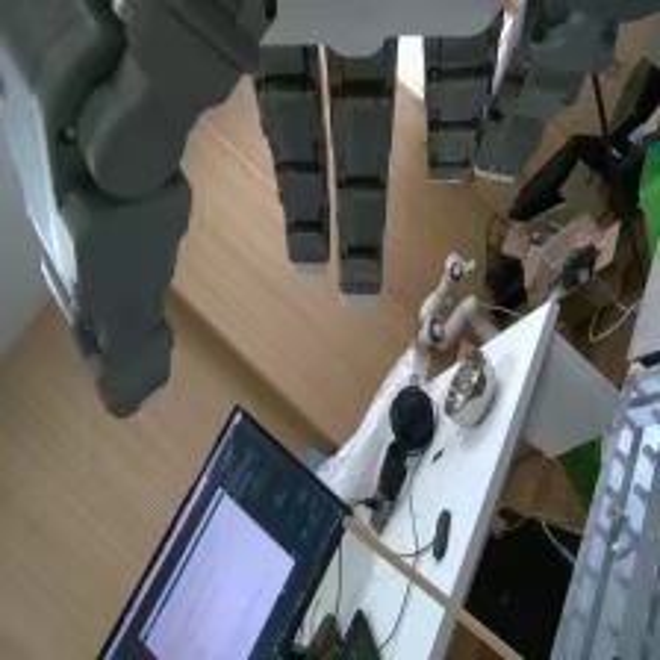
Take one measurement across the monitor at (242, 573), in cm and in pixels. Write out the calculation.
True size ≈ 33.1 cm
Opposite edges: (166, 531), (305, 608)
Size in pixels = √((305 − 166)² + (608 − 531)²) = 159 px
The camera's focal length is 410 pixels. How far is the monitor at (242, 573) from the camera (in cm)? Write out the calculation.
Distance from the camera = focal length × true size / size in pixels = 410 × 33.1 / 159 = 85.4 cm
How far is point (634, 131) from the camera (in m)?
2.009
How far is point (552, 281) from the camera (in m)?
2.036
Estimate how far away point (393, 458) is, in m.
1.005
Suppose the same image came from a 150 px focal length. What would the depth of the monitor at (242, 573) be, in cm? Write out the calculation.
Distance from the camera = focal length × true size / size in pixels = 150 × 33.1 / 159 = 31.2 cm
